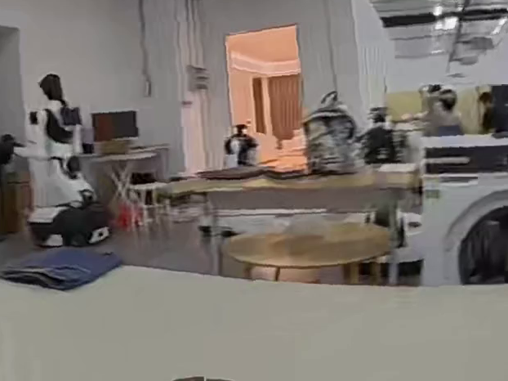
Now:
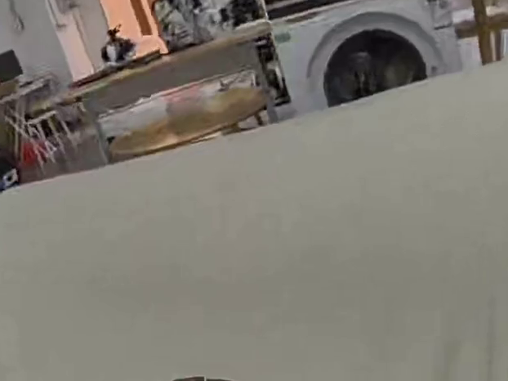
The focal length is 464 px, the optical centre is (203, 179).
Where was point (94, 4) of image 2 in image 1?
[222, 91]
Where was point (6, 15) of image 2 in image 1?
[137, 76]
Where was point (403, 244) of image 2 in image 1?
out of view
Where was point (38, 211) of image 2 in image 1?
[165, 308]
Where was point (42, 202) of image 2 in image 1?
[167, 298]
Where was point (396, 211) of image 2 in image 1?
out of view
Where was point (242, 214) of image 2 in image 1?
out of view
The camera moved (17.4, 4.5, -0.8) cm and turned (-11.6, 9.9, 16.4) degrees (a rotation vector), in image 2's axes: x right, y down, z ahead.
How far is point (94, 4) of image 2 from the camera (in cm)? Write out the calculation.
Match in image 1: (222, 91)
Lens distortion: too large to triangulate
Estimated depth ≈ 642.3 cm
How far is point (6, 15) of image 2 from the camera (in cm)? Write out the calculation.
Match in image 1: (137, 76)
Lens distortion: too large to triangulate
Estimated depth ≈ 604.9 cm
